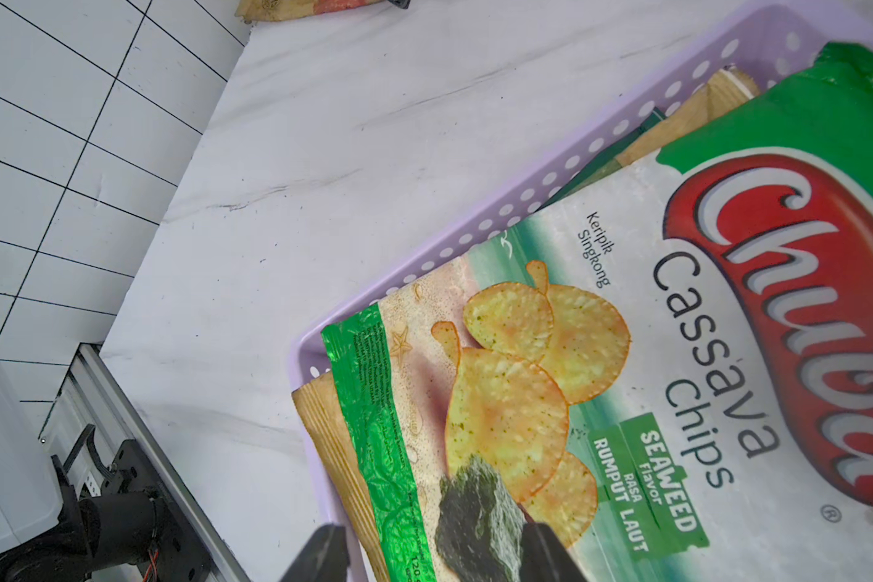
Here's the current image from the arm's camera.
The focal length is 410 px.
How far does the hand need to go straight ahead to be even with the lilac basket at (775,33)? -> ~6.9 in.
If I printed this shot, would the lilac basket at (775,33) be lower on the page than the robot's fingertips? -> No.
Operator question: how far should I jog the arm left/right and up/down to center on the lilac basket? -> Right by 6.5 in; up by 4.3 in.
